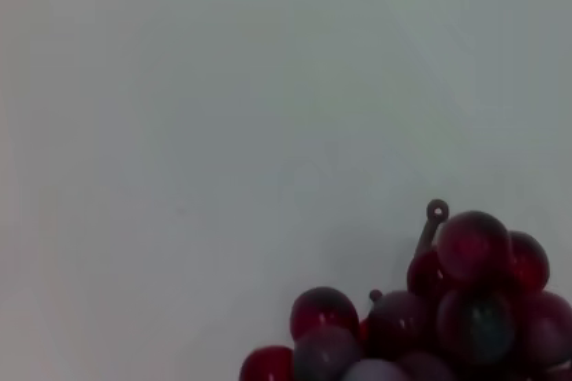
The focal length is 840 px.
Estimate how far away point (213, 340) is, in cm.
25.2
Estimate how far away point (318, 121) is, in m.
0.28
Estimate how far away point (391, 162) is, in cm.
27.4
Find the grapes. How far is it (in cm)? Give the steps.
Location: (459, 330)
Endpoints: (436, 328), (516, 328)
Size in the image = 516 - 436 = 80 px
True size ≈ 1.7 cm
Depth = focal length * true size / size in the image = 840 * 1.7 / 80 = 17.9 cm
